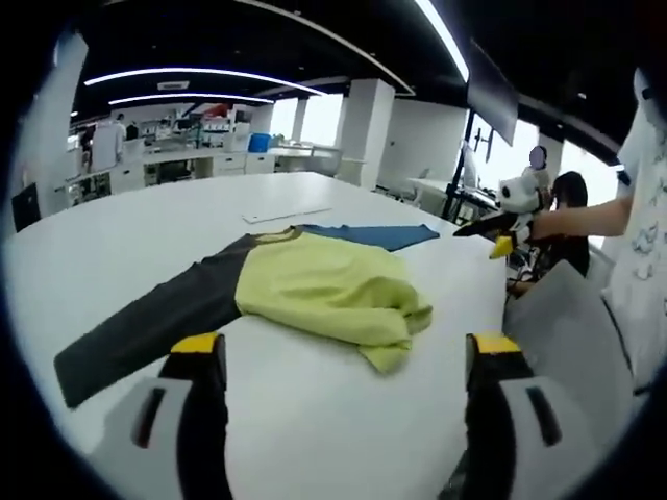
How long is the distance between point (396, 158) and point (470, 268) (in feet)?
17.689

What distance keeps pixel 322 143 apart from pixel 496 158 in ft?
15.051

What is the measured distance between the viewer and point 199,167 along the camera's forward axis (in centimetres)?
222.3

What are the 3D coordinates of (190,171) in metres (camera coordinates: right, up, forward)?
(-2.268, 1.072, 2.553)

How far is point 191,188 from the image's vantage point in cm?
71.4

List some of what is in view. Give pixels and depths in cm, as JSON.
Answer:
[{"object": "yellow garment", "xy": [328, 286], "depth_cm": 32.6}, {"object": "white table", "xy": [313, 417], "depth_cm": 15.5}]

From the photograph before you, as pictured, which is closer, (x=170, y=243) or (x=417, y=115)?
(x=170, y=243)

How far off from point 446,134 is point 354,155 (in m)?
2.329

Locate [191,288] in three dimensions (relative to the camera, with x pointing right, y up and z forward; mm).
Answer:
(-223, -65, 261)

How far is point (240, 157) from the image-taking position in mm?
2164

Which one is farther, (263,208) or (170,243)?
(263,208)

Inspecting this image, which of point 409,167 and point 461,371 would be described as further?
point 409,167

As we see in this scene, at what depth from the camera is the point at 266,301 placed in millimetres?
272

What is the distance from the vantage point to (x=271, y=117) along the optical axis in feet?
19.555

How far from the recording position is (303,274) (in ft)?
1.156

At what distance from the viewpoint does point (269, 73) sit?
4051 mm

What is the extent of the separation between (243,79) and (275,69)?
4.414 feet

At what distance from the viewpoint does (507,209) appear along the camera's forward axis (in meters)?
0.342
